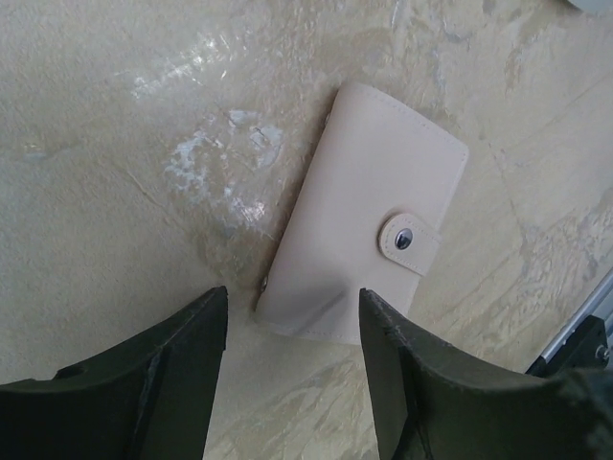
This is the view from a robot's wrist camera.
Prompt: Quick question: if the gripper goes left, does it move toward the card holder located at x=386, y=170?
1: No
2: Yes
Response: 1

Prompt: Which 3D move takes the small metal snap located at x=403, y=241 to the card holder located at x=386, y=170, stated as camera left/right, up/down and forward/back distances?
1: left by 10 millimetres, then up by 30 millimetres, then back by 10 millimetres
2: left by 10 millimetres, then down by 30 millimetres, then back by 10 millimetres
Response: 1

